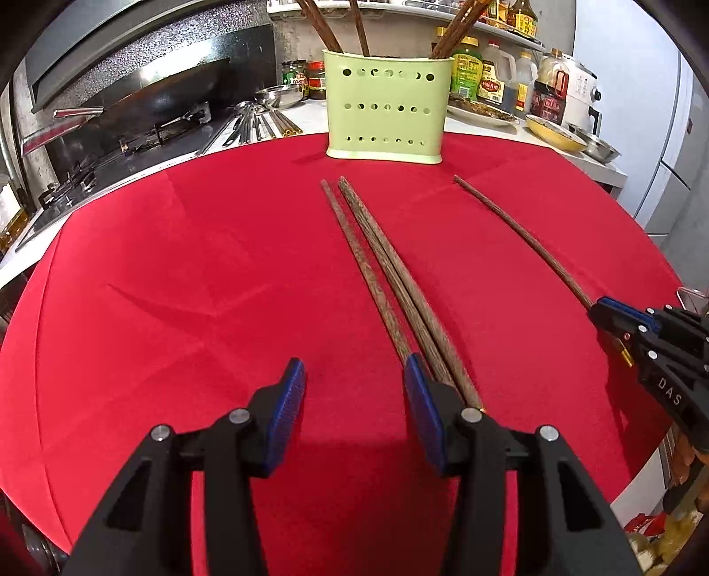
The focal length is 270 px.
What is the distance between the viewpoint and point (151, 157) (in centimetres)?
36.9

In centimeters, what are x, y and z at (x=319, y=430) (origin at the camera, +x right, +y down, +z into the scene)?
(-1.6, 6.2, 11.6)

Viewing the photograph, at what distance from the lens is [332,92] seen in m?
0.23

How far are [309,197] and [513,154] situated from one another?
1.123 ft

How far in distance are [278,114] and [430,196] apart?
1.508 feet

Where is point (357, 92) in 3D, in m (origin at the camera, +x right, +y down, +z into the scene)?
(0.004, -0.218, 0.229)

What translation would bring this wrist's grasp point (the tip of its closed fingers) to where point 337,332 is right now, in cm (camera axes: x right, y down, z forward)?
(-0.9, -1.6, 1.9)

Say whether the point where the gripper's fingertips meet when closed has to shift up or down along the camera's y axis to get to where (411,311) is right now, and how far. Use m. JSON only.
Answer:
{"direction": "up", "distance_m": 0.027}

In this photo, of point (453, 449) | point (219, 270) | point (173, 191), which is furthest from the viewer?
point (173, 191)

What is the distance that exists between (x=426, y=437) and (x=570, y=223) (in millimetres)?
295

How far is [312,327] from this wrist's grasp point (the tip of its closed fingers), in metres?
0.04

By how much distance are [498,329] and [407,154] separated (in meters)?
0.23

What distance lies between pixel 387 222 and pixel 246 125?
0.44 metres

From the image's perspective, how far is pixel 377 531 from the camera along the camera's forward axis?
0.09m

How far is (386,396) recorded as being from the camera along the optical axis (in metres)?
0.13

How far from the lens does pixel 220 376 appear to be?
5.19 inches

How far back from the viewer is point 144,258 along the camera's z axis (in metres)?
0.19

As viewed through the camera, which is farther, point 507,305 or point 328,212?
point 328,212

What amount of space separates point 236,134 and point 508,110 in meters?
0.79

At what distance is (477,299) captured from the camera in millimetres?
163

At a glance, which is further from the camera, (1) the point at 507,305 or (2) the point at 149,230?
(2) the point at 149,230

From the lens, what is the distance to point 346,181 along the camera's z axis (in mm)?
249

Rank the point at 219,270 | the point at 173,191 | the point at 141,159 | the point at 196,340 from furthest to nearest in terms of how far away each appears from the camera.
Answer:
the point at 141,159, the point at 173,191, the point at 219,270, the point at 196,340

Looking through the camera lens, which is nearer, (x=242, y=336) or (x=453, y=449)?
(x=453, y=449)

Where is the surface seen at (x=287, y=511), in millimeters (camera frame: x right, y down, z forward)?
(-29, 94, 91)

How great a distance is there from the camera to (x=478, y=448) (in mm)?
61

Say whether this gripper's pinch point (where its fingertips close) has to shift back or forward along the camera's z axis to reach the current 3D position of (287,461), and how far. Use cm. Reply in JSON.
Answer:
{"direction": "back", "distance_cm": 2.4}
